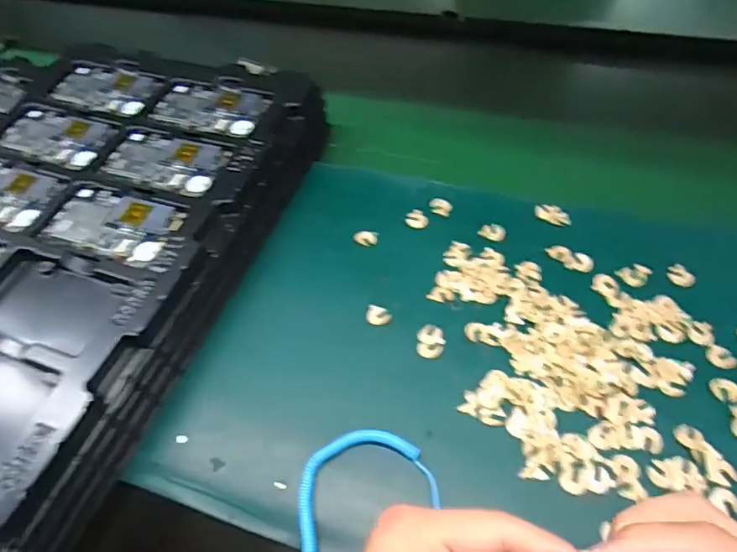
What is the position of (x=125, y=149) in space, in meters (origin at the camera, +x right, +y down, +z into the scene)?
(-0.237, -0.123, 0.502)

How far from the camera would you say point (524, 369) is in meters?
0.401

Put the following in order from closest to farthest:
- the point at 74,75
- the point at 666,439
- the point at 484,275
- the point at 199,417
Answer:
the point at 666,439
the point at 199,417
the point at 484,275
the point at 74,75

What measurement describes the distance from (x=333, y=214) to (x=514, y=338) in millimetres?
210

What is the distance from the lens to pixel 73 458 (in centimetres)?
34.2

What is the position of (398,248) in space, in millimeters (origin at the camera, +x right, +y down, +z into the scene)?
(28, -25, 480)

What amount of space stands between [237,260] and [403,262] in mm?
150

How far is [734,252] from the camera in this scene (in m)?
0.454

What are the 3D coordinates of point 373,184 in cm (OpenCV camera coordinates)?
(0.6, -9.3, 52.6)

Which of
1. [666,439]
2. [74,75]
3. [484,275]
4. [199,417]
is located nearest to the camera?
[666,439]

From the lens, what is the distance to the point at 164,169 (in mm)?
477

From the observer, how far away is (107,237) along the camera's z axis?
0.441 m

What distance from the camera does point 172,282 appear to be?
40.1 cm

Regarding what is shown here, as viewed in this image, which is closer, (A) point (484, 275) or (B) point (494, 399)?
(B) point (494, 399)

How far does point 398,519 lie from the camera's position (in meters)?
0.227

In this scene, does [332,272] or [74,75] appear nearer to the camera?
[332,272]

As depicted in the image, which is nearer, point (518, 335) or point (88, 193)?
point (518, 335)

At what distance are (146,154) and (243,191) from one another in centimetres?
11.5

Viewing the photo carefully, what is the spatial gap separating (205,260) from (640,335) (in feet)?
1.167

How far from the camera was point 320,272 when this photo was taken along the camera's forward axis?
47.6 cm

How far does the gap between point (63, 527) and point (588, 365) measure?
0.391 metres

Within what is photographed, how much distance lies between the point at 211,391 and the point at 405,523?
0.243 metres

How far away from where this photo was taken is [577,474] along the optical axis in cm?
35.2
